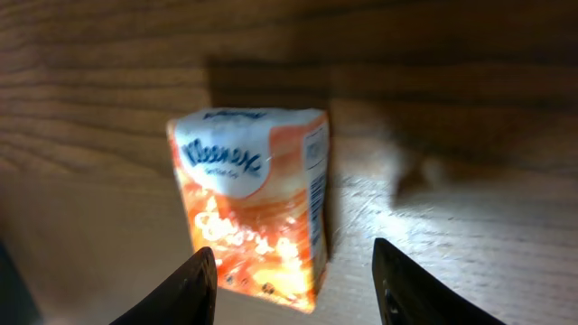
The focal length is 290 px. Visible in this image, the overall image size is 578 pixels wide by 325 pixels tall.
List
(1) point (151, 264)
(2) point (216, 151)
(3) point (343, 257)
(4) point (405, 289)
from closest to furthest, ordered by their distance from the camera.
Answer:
(4) point (405, 289)
(2) point (216, 151)
(3) point (343, 257)
(1) point (151, 264)

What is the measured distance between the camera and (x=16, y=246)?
30.0 centimetres

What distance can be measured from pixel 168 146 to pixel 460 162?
12.9 centimetres

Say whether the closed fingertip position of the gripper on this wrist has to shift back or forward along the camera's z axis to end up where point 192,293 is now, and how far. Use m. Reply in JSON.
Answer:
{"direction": "back", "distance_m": 0.017}

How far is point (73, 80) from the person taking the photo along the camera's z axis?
0.16m

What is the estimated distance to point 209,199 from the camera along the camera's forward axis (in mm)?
101

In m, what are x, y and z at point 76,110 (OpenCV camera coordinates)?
(-0.125, -0.030, 0.173)

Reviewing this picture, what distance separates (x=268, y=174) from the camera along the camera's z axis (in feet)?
0.29

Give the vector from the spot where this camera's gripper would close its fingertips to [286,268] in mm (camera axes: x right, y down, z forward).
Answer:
(0, 3, 7)

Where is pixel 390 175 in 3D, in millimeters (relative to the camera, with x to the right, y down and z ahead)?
(38, 5, 106)

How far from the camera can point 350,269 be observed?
0.421ft

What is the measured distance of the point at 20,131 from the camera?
211mm

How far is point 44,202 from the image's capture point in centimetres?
23.5

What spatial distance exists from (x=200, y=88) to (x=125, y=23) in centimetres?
4.8

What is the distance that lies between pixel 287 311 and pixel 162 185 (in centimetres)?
9.7

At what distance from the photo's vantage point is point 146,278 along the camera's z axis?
208 millimetres

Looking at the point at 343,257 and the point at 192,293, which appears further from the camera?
the point at 343,257

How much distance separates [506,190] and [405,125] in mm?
36

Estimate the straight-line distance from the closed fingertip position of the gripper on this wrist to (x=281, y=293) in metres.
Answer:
0.02

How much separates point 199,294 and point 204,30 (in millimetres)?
97

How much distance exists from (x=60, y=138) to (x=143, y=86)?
0.10 m

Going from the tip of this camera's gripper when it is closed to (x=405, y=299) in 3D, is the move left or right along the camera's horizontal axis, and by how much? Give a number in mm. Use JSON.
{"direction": "right", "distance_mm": 30}

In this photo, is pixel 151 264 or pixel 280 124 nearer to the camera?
pixel 280 124

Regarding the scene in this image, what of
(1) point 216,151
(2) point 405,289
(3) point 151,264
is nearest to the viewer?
(2) point 405,289

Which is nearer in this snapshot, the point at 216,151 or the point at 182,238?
the point at 216,151

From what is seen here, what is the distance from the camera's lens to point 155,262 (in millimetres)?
195

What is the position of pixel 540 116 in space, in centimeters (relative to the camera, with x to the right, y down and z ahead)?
(7.1, -1.2, 8.1)
